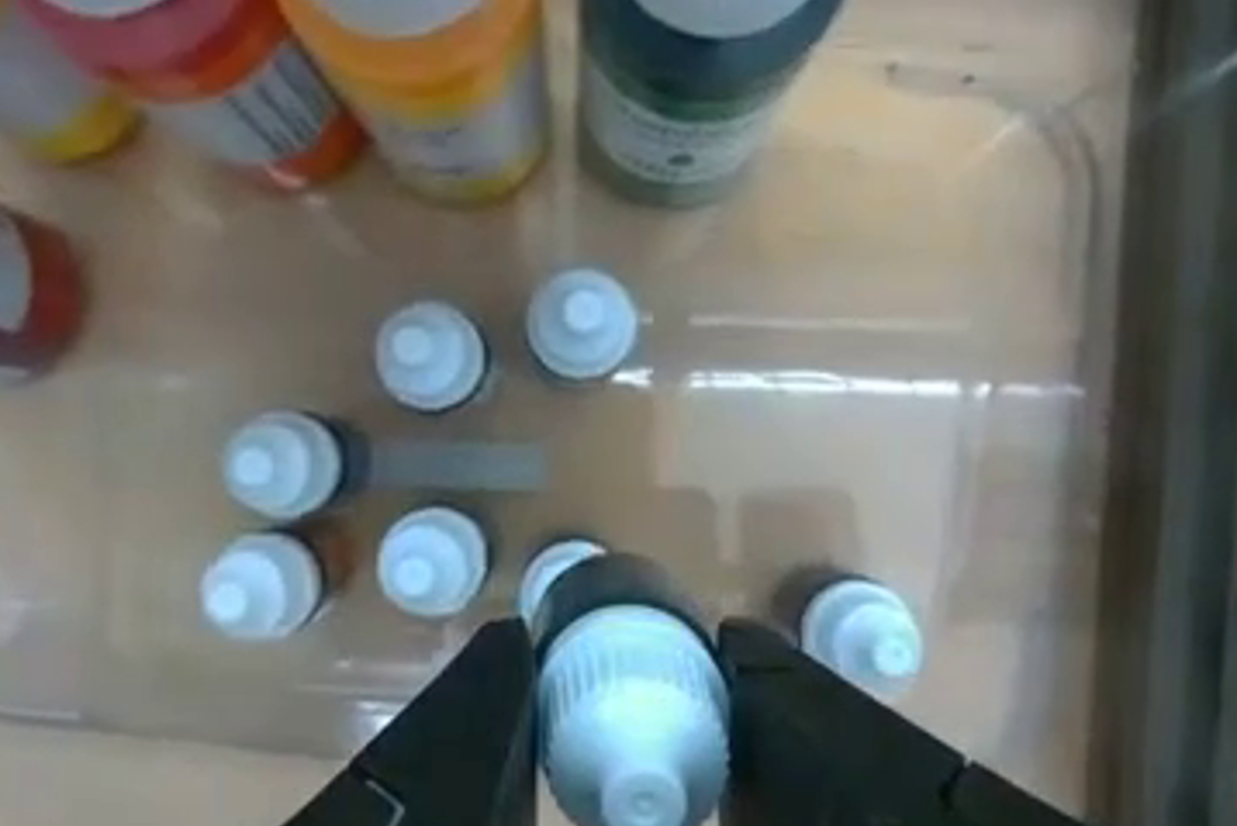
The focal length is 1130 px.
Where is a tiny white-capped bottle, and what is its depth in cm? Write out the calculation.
Location: (585, 323)
Edge pixels: (526, 323), (637, 323)
Size in pixels = 637 - 526 = 111 px
True size: about 1.7 cm
Distance from the camera = focal length * true size / size in pixels = 1130 * 1.7 / 111 = 17.3 cm
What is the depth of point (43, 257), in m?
0.20
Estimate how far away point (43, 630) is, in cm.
22.4
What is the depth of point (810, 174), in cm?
21.8
